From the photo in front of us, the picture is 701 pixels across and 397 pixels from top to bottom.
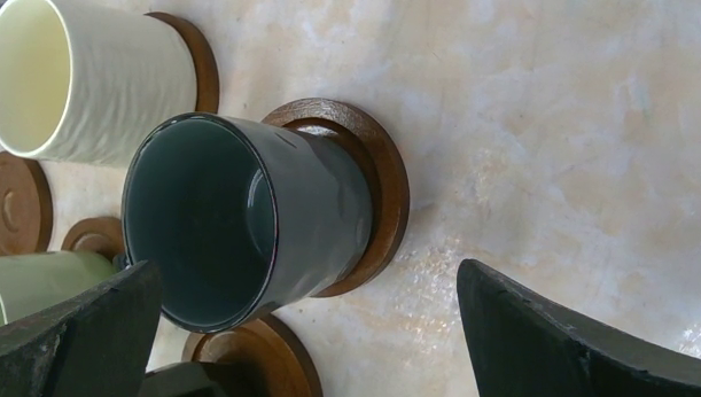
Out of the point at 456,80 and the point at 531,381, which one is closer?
the point at 531,381

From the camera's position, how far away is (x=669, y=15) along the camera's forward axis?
20.1 centimetres

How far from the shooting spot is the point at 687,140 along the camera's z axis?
20.0 centimetres

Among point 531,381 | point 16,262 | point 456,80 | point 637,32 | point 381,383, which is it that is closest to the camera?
point 531,381

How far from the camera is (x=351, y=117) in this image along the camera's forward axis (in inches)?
10.23

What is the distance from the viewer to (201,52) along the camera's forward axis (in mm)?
314

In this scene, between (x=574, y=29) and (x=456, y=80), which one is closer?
(x=574, y=29)

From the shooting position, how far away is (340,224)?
21.8cm

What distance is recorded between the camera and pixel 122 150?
28.5 cm

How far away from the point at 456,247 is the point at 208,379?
16.7cm

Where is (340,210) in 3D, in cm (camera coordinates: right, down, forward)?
(-0.5, 0.5, 21.8)

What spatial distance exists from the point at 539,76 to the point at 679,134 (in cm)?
5.9

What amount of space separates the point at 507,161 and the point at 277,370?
0.580 ft

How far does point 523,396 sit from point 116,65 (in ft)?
0.82

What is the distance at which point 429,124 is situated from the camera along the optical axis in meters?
0.25

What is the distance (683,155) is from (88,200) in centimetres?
39.2

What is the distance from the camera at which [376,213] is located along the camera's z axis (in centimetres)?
25.3

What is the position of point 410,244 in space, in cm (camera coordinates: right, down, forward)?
(3.0, 2.4, 25.8)

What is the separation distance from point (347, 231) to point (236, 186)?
0.245 feet

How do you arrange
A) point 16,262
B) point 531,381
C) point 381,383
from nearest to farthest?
1. point 531,381
2. point 381,383
3. point 16,262

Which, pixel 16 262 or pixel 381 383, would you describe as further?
pixel 16 262

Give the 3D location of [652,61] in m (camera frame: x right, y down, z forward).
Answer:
(0.120, -0.055, 0.204)

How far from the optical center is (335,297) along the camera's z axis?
28.2 centimetres
